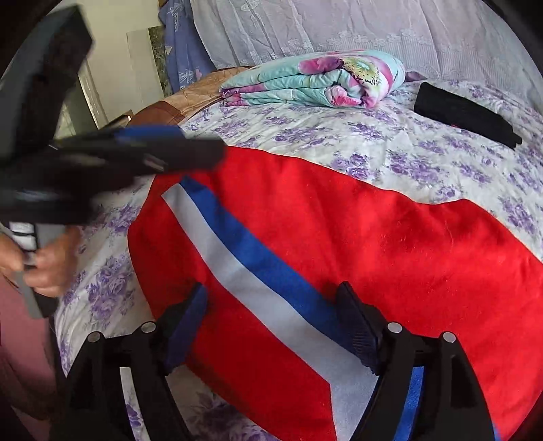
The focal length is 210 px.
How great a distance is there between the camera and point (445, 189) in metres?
0.15

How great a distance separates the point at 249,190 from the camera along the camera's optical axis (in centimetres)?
13.8

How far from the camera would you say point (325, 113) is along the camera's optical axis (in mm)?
314

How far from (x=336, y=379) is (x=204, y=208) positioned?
0.409 feet

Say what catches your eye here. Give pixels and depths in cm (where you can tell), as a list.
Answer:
- flat black folded cloth (464, 112)
- pale lace curtain (339, 27)
- cream wall (112, 81)
- bed (339, 142): 21.5 cm
- folded turquoise-and-pink quilt (305, 78): 34.2 cm

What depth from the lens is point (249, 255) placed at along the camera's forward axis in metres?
0.12

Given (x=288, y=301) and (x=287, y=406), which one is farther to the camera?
(x=288, y=301)

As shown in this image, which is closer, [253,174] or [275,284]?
[275,284]

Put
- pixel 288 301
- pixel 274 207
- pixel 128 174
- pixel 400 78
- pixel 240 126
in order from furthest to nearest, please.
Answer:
pixel 400 78 → pixel 240 126 → pixel 274 207 → pixel 288 301 → pixel 128 174

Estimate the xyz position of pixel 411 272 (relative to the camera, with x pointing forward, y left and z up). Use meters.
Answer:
(0.100, -0.081, -0.024)

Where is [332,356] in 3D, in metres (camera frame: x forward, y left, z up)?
(0.087, -0.030, -0.062)

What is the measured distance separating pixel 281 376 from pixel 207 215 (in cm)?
10.1

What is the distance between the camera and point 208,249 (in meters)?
0.12

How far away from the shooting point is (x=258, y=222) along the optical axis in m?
0.13

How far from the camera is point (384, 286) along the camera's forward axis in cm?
10.0

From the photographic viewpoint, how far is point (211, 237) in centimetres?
12.0

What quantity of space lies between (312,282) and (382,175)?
138 millimetres

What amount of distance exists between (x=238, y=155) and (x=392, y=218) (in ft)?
0.40
